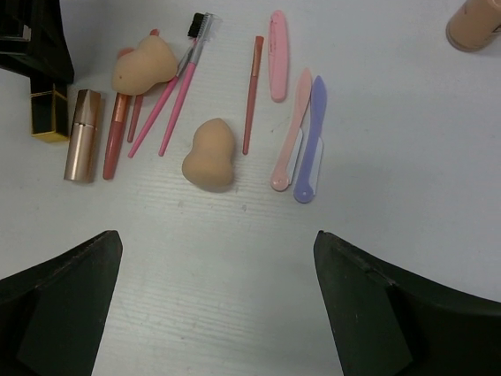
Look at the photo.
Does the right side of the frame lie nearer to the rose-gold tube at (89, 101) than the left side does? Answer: no
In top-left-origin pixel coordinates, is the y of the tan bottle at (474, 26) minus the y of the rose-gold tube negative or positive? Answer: negative
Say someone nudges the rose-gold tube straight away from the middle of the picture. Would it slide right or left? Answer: left
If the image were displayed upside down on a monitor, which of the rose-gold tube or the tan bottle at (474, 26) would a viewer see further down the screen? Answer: the tan bottle
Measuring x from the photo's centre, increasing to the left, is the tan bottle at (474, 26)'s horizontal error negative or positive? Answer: negative
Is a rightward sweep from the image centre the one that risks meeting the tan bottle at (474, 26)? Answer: yes
